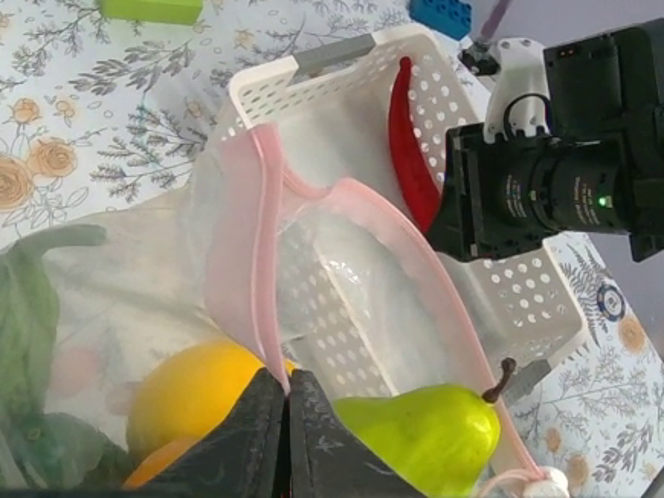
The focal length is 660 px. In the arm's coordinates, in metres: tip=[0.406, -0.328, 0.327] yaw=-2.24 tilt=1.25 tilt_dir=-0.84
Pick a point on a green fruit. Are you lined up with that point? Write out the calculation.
Green fruit: pixel (432, 426)
Going straight down, the gripper lands at: (63, 472)
Offset right in the image ≈ 0.078 m
Offset up in the image ≈ 0.002 m
Image right, in the arm's axes = (cos(yaw), sin(yaw)) = (cos(-2.24), sin(-2.24)) = (-0.620, -0.784)
Image up, in the arm's axes = (-sin(yaw), cos(yaw)) = (0.784, -0.620)
Move = offset right * image right + offset up * image up = 0.078 * (-0.620, -0.784) + 0.002 * (0.784, -0.620) = (-0.047, -0.062) m
Target = tip + move = (0.406, -0.328) + (-0.047, -0.062) = (0.359, -0.390) m
Length of the move = sqrt((-0.047)^2 + (-0.062)^2) = 0.078 m
Lined up (within 0.02 m)? 0.078 >= 0.02, so no
